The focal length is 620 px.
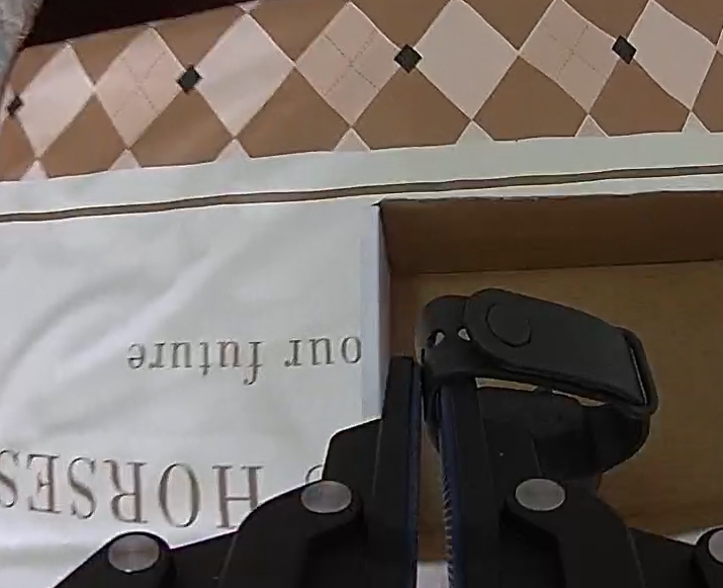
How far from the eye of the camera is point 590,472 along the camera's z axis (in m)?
0.132

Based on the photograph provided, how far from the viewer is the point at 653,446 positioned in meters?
0.244

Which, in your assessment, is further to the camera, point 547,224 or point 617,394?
point 547,224

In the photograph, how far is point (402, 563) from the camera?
7.8 cm

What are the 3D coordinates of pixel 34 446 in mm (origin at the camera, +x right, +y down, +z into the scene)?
(-162, 79, 271)

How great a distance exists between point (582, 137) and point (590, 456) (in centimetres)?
20.6

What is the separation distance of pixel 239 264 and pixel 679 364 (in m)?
0.208

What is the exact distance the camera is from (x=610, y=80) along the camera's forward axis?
0.298 meters

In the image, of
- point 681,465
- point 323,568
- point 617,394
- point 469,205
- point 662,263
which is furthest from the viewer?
point 662,263

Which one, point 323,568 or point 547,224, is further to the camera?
point 547,224

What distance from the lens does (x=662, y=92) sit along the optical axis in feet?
0.963

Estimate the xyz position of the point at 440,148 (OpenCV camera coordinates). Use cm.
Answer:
(3.8, -7.1, 29.5)

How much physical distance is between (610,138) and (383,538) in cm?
26.6

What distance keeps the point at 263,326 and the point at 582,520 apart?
0.709 ft

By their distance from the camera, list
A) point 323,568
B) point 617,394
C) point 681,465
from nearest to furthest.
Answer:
1. point 323,568
2. point 617,394
3. point 681,465

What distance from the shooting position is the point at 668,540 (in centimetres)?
7.6

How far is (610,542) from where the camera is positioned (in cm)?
7.2

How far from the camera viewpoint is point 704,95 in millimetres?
291

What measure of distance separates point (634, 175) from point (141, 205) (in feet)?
0.819

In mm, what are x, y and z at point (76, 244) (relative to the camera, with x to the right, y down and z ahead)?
(-149, -22, 299)

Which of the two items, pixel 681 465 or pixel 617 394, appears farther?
pixel 681 465

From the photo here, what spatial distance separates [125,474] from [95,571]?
0.214m

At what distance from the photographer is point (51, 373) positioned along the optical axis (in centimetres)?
28.1
